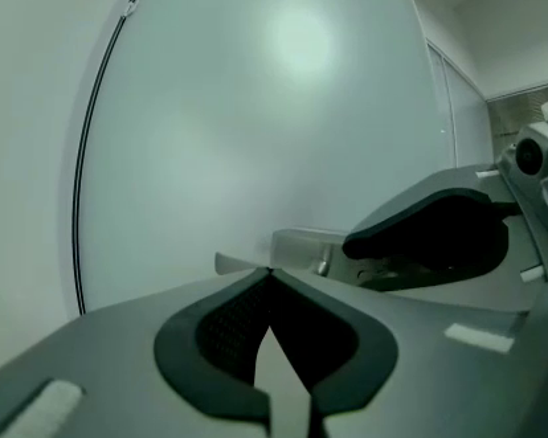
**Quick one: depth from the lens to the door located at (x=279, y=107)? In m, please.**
0.662 meters

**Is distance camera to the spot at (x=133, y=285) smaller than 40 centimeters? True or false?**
false

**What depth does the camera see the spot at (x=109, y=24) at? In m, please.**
0.355 meters

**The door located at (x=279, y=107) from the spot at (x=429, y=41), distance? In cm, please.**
156.2 centimeters

